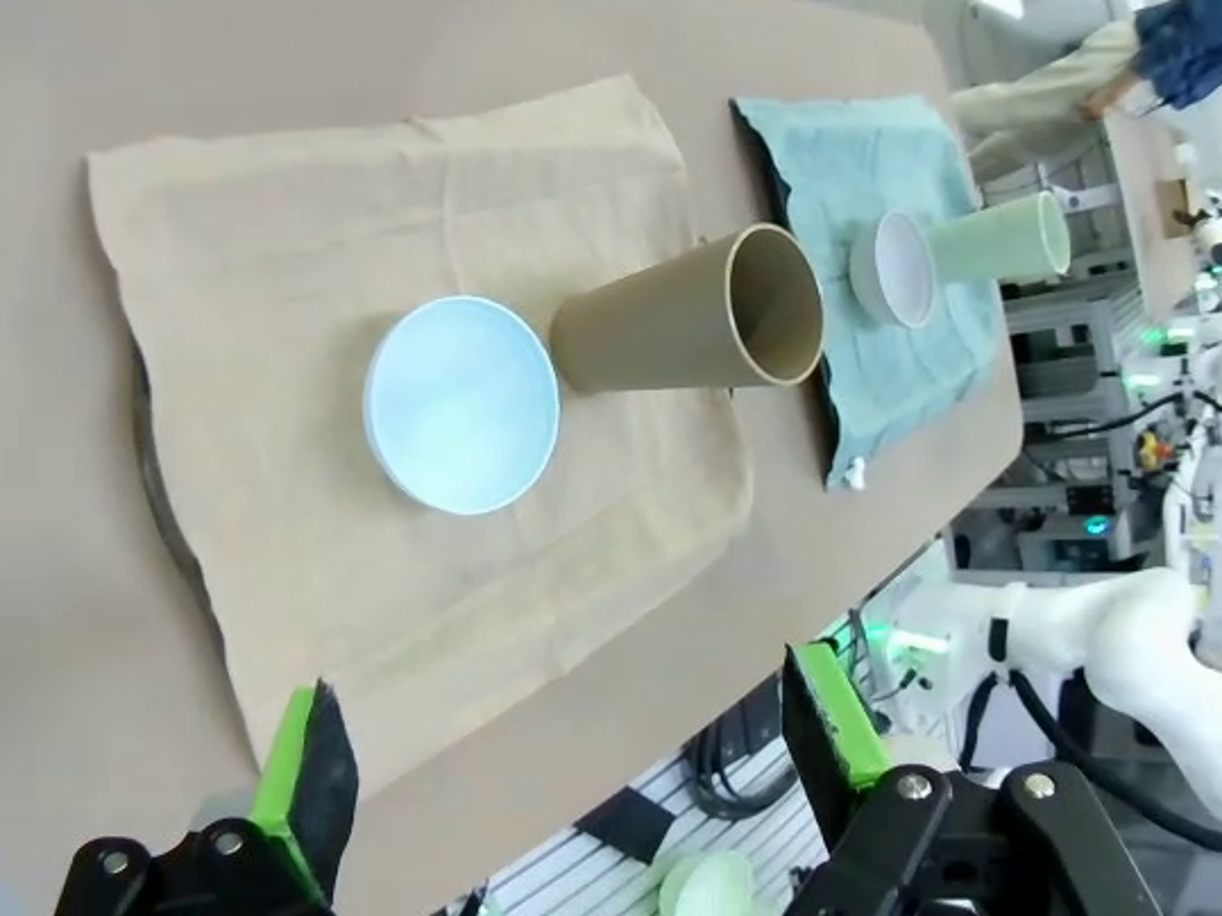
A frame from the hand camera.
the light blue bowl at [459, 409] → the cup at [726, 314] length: 14.8 centimeters
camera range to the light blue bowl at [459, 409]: 42.8 centimeters
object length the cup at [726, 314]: 16.3 centimeters
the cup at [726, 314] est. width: 7.2 centimeters
